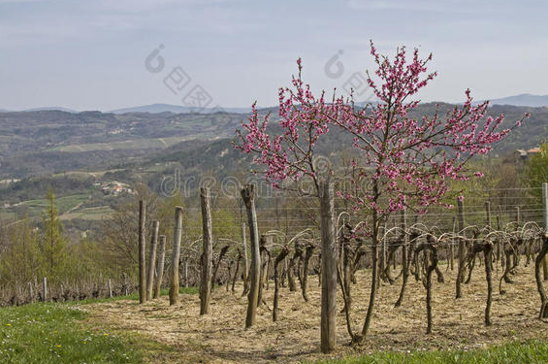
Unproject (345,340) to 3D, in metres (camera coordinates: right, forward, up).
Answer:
(1.06, 7.60, -2.34)

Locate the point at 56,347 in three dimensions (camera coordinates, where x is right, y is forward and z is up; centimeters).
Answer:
(-313, 742, -238)

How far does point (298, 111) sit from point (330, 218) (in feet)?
7.86

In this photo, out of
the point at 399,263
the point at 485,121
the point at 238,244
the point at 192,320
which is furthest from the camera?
the point at 399,263

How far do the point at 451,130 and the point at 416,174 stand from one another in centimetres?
95

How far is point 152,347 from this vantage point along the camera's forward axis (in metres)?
7.51

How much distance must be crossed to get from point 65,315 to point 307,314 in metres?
4.98

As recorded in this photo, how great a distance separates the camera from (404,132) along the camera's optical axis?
26.5 feet

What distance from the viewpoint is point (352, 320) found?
890 centimetres

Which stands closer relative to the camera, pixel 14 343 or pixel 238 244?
pixel 14 343

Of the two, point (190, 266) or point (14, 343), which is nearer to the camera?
point (14, 343)

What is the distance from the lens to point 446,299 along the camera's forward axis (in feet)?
33.8

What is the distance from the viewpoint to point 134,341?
775 cm

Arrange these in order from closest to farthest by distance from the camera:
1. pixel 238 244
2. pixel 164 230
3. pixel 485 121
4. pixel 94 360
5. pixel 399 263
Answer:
1. pixel 94 360
2. pixel 485 121
3. pixel 238 244
4. pixel 399 263
5. pixel 164 230

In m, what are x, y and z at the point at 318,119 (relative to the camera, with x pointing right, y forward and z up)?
(0.74, 8.43, 1.02)

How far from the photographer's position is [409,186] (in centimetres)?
2028

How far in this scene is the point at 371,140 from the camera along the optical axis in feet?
27.1

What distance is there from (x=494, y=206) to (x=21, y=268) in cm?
3345

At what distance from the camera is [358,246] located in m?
8.64

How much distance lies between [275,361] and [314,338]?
3.95 feet

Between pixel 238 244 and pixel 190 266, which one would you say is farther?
pixel 190 266

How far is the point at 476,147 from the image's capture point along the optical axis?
26.1 feet

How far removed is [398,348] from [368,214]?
2.08m
